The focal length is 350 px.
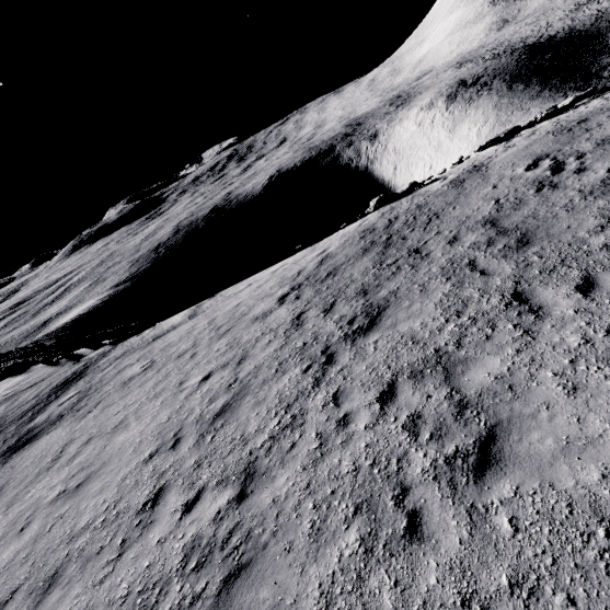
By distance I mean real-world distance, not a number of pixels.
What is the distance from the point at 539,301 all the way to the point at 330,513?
209 inches

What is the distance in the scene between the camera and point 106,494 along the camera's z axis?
25.7 feet

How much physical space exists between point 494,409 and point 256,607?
167 inches

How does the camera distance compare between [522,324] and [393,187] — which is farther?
[393,187]

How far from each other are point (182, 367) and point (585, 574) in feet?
34.9

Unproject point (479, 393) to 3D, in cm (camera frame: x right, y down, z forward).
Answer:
(277, 141, 559)

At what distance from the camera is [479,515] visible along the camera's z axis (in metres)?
4.22

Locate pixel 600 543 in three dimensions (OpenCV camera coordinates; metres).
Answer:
(2.97, 2.40, 3.53)

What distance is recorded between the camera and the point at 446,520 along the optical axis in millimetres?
4328

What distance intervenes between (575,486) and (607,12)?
10405cm

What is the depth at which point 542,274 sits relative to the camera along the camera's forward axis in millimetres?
7208

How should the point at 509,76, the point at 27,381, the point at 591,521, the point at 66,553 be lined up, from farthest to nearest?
the point at 509,76, the point at 27,381, the point at 66,553, the point at 591,521

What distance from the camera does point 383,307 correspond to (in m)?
8.93

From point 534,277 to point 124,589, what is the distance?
9342mm

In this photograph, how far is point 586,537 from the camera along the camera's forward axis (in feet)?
11.9

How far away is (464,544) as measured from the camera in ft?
13.3

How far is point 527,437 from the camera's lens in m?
4.70

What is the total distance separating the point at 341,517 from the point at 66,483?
7927mm

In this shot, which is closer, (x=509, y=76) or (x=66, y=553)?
(x=66, y=553)

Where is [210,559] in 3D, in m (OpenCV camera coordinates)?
(-1.44, 3.89, 5.37)

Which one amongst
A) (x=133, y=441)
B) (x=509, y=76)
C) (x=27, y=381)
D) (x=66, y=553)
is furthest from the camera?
(x=509, y=76)

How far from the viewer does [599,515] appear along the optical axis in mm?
3714

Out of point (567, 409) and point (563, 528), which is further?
point (567, 409)
